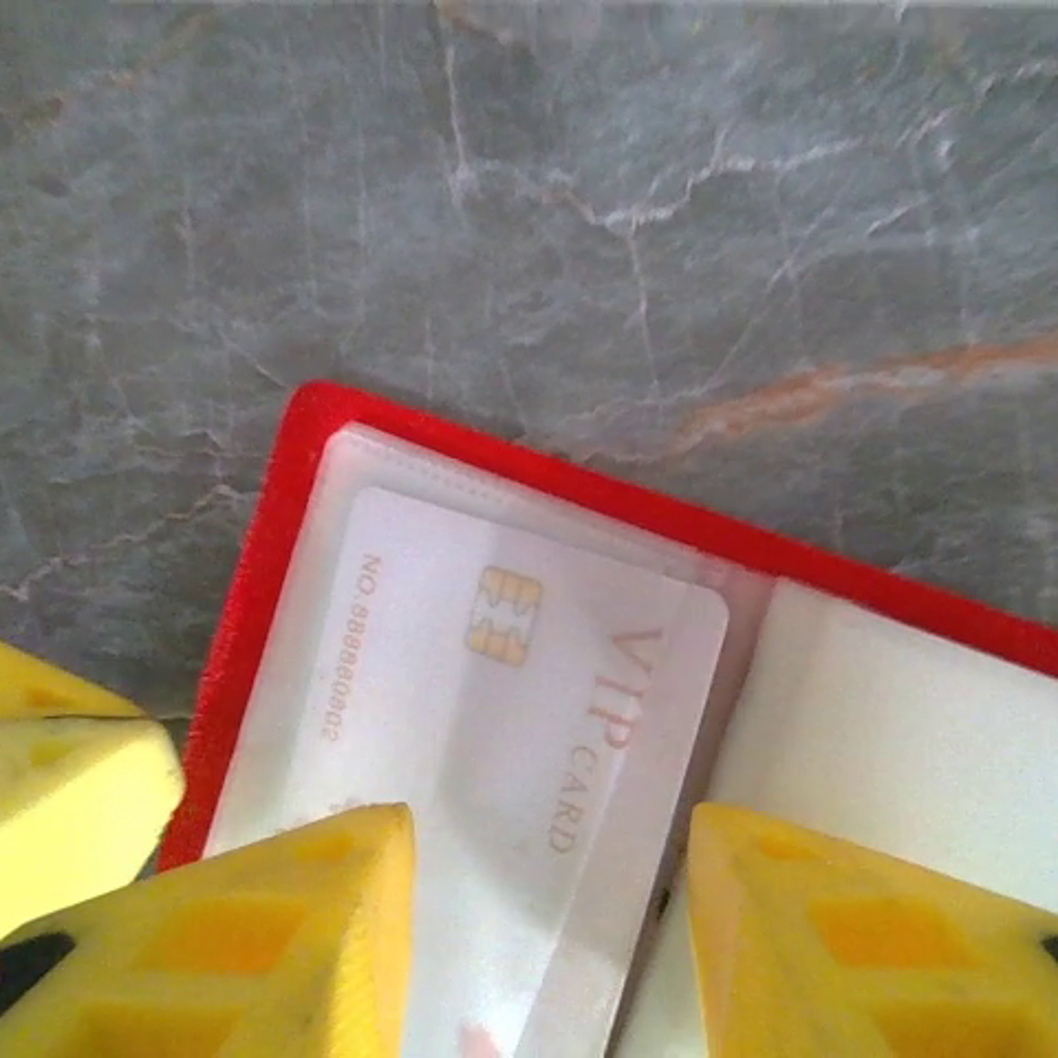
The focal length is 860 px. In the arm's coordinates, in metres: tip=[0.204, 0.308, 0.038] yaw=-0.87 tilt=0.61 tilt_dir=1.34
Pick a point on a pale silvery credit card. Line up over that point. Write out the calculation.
Pale silvery credit card: pixel (499, 706)
Going straight down, the gripper lands at: (592, 814)
Offset right in the image ≈ -0.012 m
Offset up in the image ≈ 0.012 m
Image right, in the arm's axes = (cos(yaw), sin(yaw)) = (cos(-0.87), sin(-0.87)) = (0.645, -0.764)
Image up, in the arm's axes = (-sin(yaw), cos(yaw)) = (0.764, 0.645)
Move = offset right · image right + offset up · image up = -0.012 · (0.645, -0.764) + 0.012 · (0.764, 0.645) = (0.001, 0.017) m
New position = tip + move = (0.204, 0.308) + (0.001, 0.017) = (0.205, 0.325) m
Distance to move = √(0.001² + 0.017²) = 0.017 m
Lined up already (within 0.02 m)? 0.017 < 0.02, so yes
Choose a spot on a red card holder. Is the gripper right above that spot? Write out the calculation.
Red card holder: pixel (256, 596)
Going straight down, the gripper lands at: (592, 814)
Offset right in the image ≈ -0.057 m
Offset up in the image ≈ 0.024 m
Image right, in the arm's axes = (cos(yaw), sin(yaw)) = (cos(-0.87), sin(-0.87)) = (0.645, -0.764)
Image up, in the arm's axes = (-sin(yaw), cos(yaw)) = (0.764, 0.645)
Move = offset right · image right + offset up · image up = -0.057 · (0.645, -0.764) + 0.024 · (0.764, 0.645) = (-0.018, 0.059) m
New position = tip + move = (0.204, 0.308) + (-0.018, 0.059) = (0.186, 0.367) m
Distance to move = √((-0.018)² + 0.059²) = 0.062 m
Lined up (within 0.02 m)? 0.062 ≥ 0.02, so no
